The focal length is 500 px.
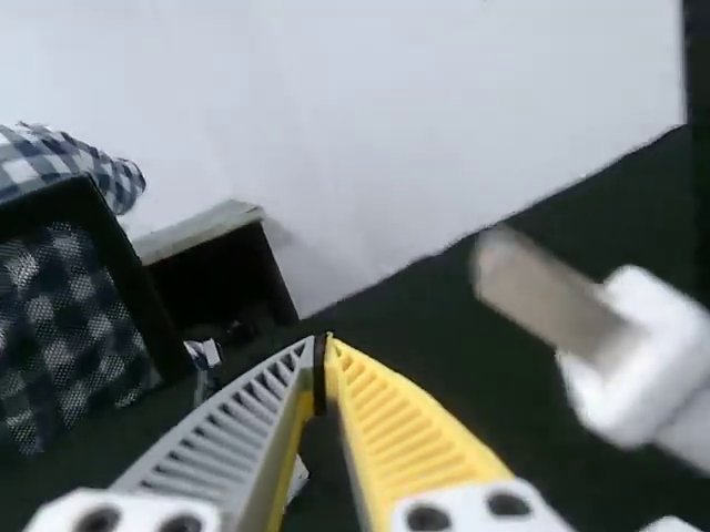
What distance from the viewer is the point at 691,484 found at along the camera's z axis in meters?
0.17

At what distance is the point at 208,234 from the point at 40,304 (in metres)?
0.88

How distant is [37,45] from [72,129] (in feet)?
0.71

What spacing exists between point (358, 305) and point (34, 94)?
135.5 centimetres

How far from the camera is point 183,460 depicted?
0.09m

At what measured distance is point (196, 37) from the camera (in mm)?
1327

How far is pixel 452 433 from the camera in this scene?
91 millimetres

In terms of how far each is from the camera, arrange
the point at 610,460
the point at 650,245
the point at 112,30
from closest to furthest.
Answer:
the point at 610,460 → the point at 650,245 → the point at 112,30

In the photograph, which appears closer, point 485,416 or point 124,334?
point 485,416

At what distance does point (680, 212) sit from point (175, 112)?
1314mm

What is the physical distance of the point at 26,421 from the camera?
0.52 metres

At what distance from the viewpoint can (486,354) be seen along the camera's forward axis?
0.938 ft

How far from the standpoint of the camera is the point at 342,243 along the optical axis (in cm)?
157.8

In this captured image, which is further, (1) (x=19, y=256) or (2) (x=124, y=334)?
(2) (x=124, y=334)

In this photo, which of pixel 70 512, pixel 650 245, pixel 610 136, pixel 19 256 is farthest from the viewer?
pixel 610 136

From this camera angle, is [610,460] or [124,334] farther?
[124,334]

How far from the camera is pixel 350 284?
1.63m

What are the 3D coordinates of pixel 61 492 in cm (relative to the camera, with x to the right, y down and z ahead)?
(-16.7, 13.8, 30.0)

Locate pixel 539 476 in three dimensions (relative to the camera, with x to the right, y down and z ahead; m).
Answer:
(0.078, 0.085, 0.200)

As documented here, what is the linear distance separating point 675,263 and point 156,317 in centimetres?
47.5

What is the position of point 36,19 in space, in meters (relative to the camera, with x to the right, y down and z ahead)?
(-0.777, -0.612, 1.273)

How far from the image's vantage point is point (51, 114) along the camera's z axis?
137.5cm

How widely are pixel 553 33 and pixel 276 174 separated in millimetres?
959
